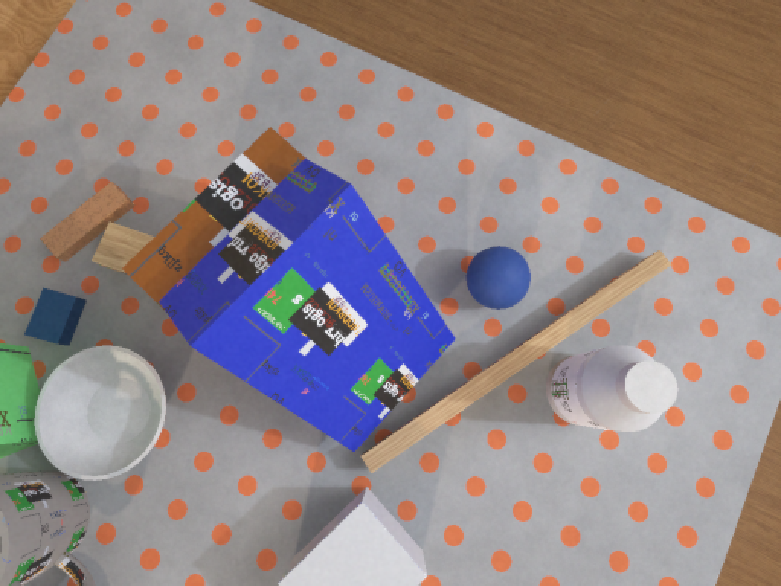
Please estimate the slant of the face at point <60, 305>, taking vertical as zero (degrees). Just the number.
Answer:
90
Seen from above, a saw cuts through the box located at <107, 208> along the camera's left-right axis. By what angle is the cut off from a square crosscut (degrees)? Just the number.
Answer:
49
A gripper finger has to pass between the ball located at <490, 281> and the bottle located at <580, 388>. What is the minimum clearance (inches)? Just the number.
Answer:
2.2
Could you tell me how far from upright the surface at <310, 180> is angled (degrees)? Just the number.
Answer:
57
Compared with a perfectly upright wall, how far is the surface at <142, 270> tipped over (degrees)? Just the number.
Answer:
90
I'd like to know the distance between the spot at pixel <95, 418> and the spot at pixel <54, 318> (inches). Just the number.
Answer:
3.4
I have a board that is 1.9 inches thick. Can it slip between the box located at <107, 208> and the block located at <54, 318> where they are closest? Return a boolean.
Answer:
false
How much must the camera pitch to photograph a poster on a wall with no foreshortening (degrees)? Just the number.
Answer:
78
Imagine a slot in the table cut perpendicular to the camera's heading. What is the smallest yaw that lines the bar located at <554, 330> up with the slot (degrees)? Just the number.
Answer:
34
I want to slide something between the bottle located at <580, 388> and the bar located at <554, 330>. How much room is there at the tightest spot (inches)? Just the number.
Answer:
0.5
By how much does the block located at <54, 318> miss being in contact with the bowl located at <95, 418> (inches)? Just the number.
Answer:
1.0
